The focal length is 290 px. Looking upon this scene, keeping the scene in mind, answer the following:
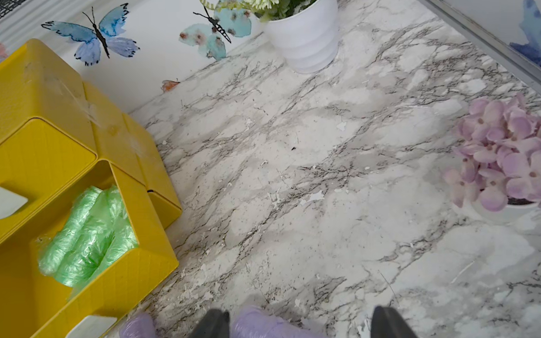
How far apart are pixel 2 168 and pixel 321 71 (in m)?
0.424

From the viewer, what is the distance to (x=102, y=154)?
0.354 meters

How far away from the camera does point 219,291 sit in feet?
1.244

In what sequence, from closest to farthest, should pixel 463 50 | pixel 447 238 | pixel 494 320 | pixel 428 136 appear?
1. pixel 494 320
2. pixel 447 238
3. pixel 428 136
4. pixel 463 50

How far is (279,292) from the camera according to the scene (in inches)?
13.64

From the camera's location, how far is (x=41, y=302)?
1.271ft

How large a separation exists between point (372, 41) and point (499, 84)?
0.201 metres

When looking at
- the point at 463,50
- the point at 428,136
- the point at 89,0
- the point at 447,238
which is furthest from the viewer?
the point at 89,0

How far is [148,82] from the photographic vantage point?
2.096 feet

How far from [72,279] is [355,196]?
0.334 meters

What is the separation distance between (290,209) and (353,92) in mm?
194

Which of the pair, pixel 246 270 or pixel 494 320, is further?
pixel 246 270

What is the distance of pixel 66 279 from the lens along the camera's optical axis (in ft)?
1.114

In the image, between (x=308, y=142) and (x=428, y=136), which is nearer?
(x=428, y=136)

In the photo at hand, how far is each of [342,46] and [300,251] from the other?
336 mm

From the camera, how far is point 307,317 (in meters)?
0.321

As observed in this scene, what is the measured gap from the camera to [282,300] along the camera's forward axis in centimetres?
34.1

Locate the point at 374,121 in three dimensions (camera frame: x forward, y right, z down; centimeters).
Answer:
(40.0, 14.8, -6.2)

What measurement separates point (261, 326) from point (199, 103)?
0.414 metres

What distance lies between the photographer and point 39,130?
30.2 cm

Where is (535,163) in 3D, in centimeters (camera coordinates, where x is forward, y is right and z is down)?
(20.1, 19.6, -0.4)

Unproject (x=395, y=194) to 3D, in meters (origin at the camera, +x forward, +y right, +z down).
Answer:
(0.340, 0.151, 0.028)

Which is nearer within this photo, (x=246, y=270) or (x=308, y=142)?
(x=246, y=270)
